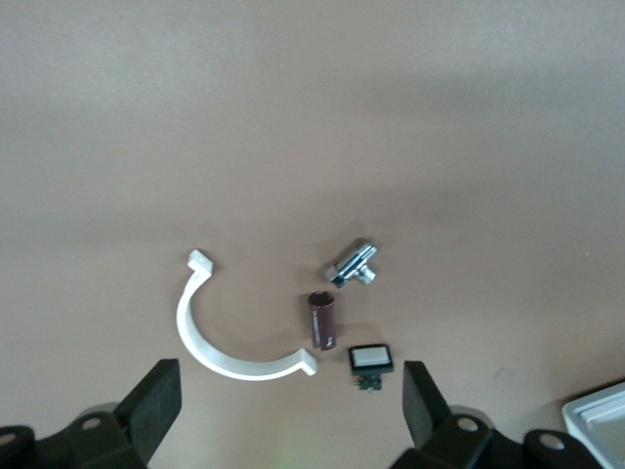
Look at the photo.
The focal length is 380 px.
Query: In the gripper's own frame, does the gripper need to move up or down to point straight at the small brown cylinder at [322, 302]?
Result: down
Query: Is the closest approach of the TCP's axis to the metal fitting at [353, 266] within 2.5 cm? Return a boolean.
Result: false
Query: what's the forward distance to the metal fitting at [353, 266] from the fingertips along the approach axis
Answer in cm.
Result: 23.5
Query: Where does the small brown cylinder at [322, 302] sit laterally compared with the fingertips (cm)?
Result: 1.8 to the right
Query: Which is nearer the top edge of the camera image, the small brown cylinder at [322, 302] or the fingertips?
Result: the small brown cylinder at [322, 302]
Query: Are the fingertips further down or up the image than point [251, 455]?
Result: up
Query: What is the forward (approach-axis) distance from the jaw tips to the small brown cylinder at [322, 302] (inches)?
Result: 9.6
